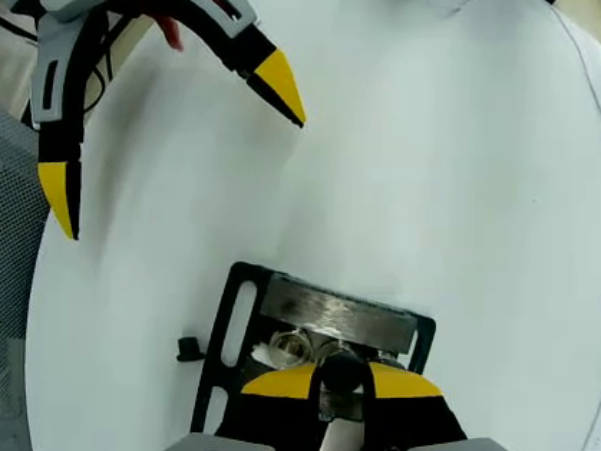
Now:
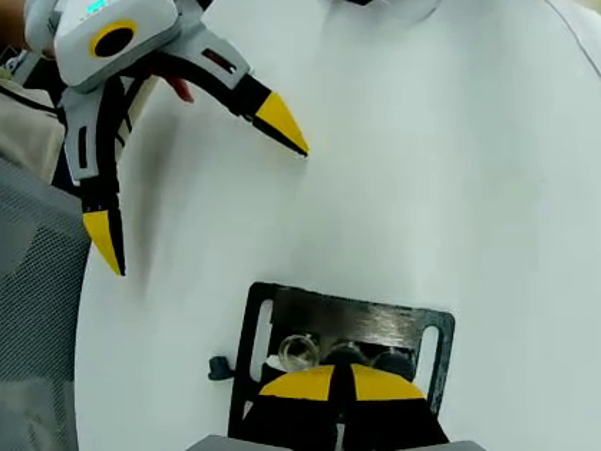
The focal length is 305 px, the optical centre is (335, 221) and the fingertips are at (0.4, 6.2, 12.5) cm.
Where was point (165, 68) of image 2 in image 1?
[160, 6]
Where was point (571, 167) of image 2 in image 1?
[560, 191]
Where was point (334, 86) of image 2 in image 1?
[344, 62]
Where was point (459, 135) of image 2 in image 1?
[462, 139]
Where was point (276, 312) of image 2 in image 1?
[260, 298]
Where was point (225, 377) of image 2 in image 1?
[193, 359]
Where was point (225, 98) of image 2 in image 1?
[222, 48]
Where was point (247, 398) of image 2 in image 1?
[216, 383]
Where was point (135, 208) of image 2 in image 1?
[101, 164]
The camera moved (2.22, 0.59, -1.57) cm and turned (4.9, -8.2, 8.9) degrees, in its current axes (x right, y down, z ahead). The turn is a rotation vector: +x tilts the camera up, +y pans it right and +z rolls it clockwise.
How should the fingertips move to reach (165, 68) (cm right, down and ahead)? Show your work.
In image 1: (160, 6)
Lens distortion: too large to triangulate
Depth by eye ≈ 16.5 cm
Right of the camera ≈ -11.6 cm
Down from the camera ≈ -10.4 cm
Offset = (right, down, depth) - fingertips = (-11.6, -10.4, 16.5) - (0.4, 6.2, 12.5) = (-12.0, -16.6, 4.0) cm
Between the fingers? no
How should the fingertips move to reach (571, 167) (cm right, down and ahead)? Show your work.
In image 1: (560, 191)
Lens distortion: significant, but it mostly cancels in the depth
With the camera's turn undone = (560, 191) rotated by (-4.9, 8.2, -8.9) degrees = (626, 173)
Parallax in x = 626 - 571 = 55 px
Pixels from centre = 626 - 335 = 291 px
Depth = (focal length · move right - pixels from centre · move ahead) / parallax = (305 · 2.22 - 291 · (-1.57)) / 55 = (677.1 - (-456.87)) / 55 = 1133.97 / 55 = 20.6 cm
Right of the camera ≈ 20.7 cm
Down from the camera ≈ -4.7 cm
Offset = (right, down, depth) - fingertips = (20.7, -4.7, 20.6) - (0.4, 6.2, 12.5) = (20.3, -10.9, 8.1) cm
Between the fingers? no
